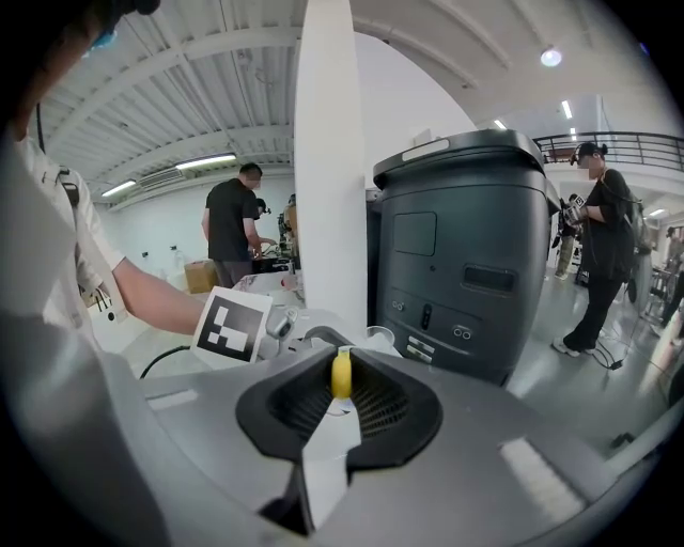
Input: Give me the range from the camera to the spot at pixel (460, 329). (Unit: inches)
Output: 14.3 in
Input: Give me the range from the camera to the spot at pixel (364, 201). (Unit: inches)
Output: 21.7 in
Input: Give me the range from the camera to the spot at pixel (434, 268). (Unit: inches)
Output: 16.2 in
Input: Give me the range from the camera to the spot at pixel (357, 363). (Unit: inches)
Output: 3.6 in
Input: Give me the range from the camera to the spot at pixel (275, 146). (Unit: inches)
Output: 99.7 in
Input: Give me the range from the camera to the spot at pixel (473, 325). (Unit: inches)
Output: 13.1 in
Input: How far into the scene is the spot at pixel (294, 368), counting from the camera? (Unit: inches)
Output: 2.7 in
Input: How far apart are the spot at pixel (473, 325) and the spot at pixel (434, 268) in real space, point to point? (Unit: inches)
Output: 7.2 in
